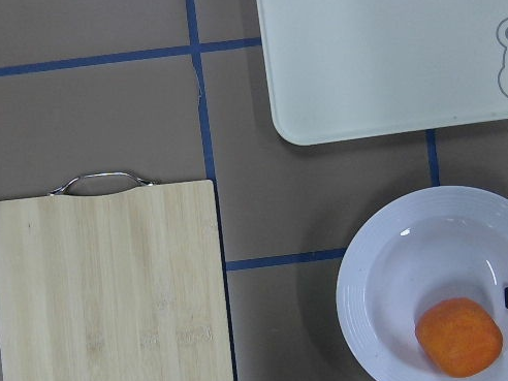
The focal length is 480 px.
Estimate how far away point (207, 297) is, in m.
0.501
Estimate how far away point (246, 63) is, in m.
0.519
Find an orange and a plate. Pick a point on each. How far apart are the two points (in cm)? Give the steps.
Orange: at (458, 336), depth ≈ 45.1 cm
Plate: at (445, 242), depth ≈ 50.1 cm
Difference in the image plane ≈ 8.8 cm
Depth difference = 50.1 − 45.1 = 5.0 cm
Total distance = √(difference in the image plane² + depth difference²) = √(8.8² + 5.0²) = 10.1 cm
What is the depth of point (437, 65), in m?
0.516
